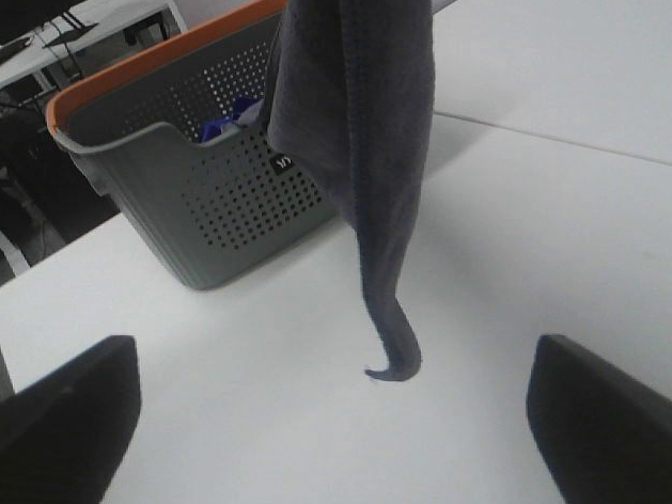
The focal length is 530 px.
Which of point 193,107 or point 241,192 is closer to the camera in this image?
point 241,192

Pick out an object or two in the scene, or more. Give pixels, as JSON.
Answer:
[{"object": "blue cloth", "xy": [233, 120]}]

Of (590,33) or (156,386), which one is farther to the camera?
(590,33)

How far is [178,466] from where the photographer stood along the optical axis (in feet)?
1.36

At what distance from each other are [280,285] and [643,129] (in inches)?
16.38

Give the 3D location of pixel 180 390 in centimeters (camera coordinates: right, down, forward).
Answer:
(-13.6, 12.1, 47.3)

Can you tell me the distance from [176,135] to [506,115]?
1.368 ft

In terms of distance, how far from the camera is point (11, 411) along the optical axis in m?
0.09

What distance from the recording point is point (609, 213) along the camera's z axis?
0.49 m

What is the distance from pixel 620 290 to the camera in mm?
425

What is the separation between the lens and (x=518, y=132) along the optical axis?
0.63m

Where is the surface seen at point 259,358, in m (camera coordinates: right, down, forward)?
(-0.068, 0.094, 0.475)

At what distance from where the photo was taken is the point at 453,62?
32.34 inches

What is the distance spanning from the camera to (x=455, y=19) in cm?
94.7

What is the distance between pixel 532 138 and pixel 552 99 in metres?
0.09

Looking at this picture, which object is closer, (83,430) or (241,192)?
(83,430)

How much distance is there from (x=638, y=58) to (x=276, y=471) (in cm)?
65.1

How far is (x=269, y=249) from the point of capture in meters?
0.57
